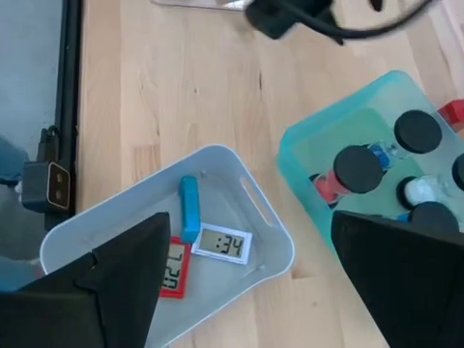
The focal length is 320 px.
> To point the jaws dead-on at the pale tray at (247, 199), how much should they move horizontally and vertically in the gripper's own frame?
right 0.012 m, down 0.088 m
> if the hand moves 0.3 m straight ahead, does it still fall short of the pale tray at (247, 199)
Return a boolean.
false
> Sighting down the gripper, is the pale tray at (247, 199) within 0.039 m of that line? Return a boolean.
false
